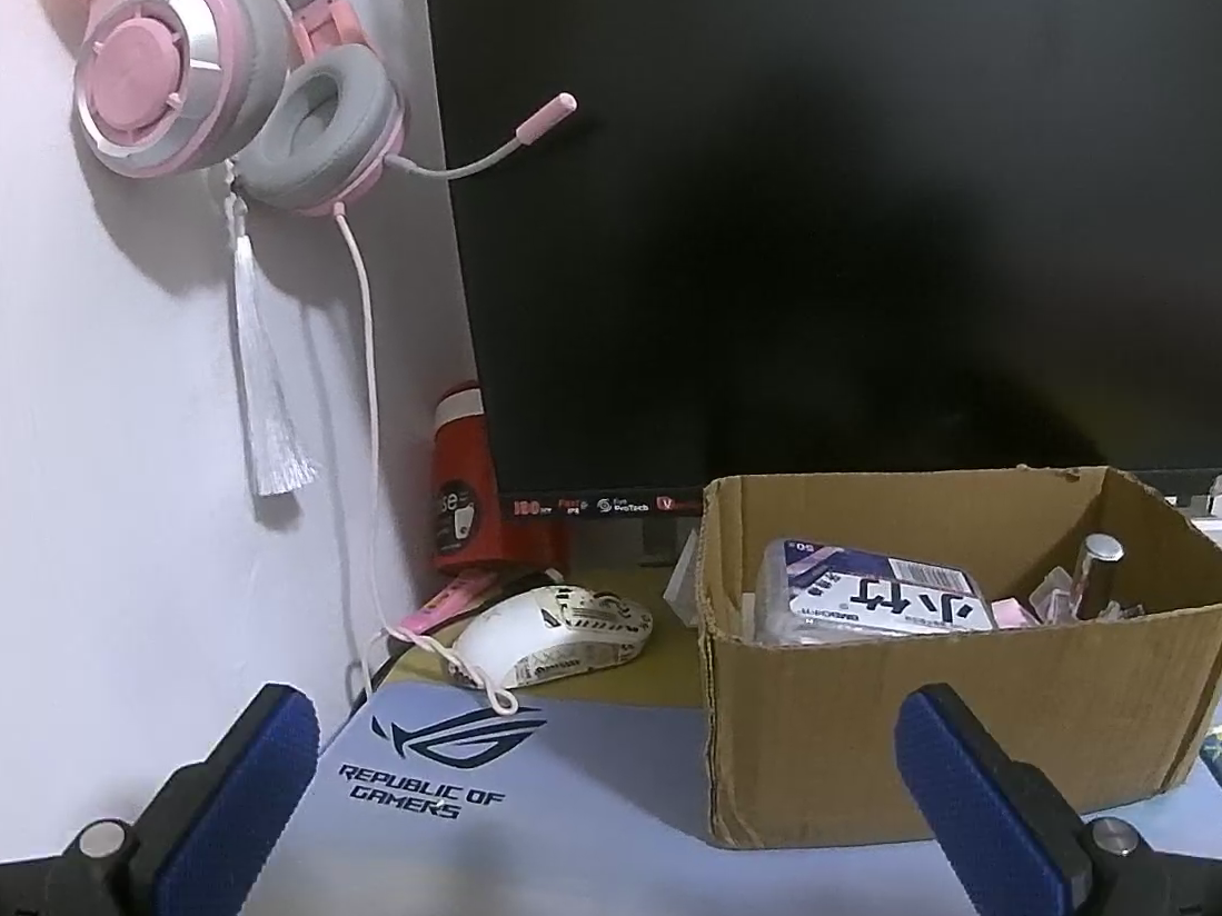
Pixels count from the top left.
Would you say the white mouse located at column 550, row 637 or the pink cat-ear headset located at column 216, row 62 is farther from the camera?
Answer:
white mouse
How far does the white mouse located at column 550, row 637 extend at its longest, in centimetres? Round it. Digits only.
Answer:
12
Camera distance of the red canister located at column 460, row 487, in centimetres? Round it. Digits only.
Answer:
49
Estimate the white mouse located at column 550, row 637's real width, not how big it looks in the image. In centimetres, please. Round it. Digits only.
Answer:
5
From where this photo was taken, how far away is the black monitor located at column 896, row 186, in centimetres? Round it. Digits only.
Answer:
27
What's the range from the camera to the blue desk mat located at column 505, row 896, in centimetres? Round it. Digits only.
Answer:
23
